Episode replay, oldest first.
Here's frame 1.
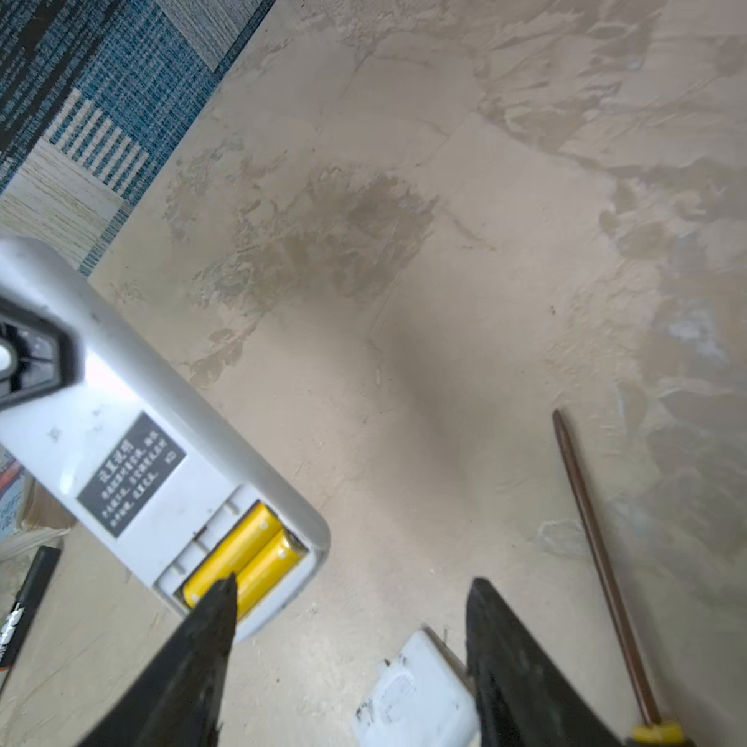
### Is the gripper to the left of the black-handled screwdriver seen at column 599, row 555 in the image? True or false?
true

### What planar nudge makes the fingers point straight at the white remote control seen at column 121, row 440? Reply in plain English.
65 mm left and 15 mm up to line up with the white remote control seen at column 121, row 440.

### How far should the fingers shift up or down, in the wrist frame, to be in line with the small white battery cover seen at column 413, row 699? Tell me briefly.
You need 94 mm down.

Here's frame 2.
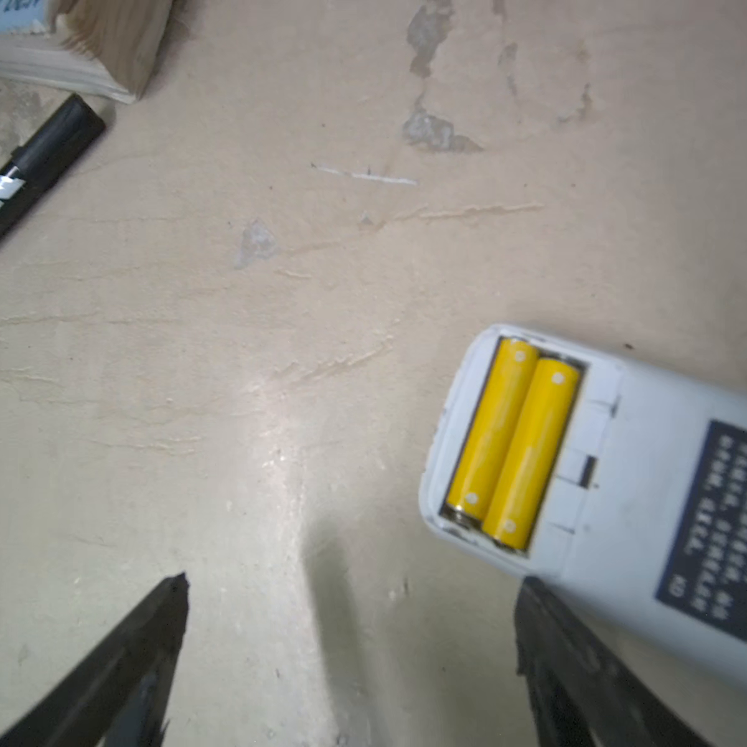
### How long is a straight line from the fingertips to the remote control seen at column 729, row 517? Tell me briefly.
My estimate: 81 mm.

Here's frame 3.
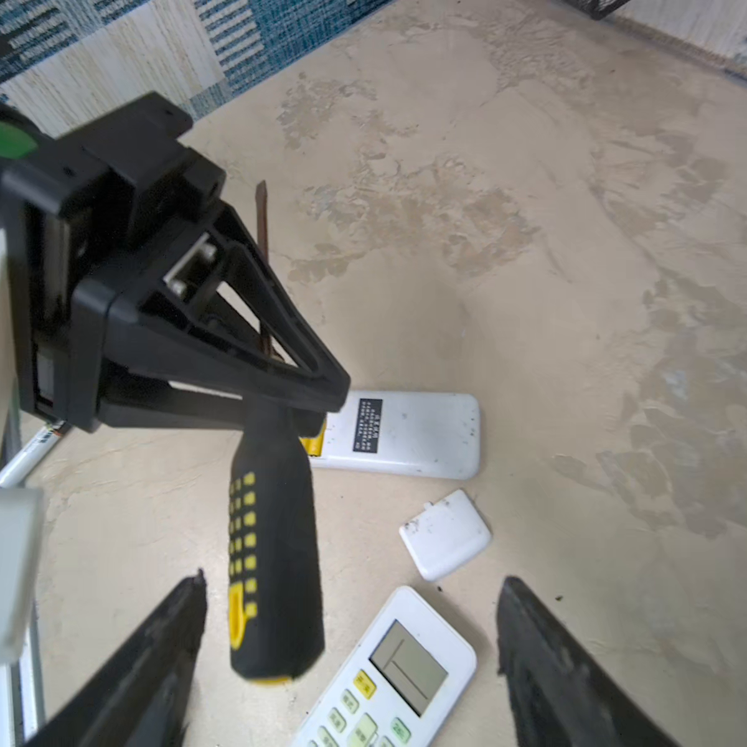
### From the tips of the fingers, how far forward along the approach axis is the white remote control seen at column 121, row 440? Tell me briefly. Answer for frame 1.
Around 39 mm to go.

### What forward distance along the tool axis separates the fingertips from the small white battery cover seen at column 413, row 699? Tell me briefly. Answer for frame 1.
30 mm.

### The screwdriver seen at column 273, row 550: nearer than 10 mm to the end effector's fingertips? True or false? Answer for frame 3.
false

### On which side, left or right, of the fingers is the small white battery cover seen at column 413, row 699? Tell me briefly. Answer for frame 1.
Right, no doubt.

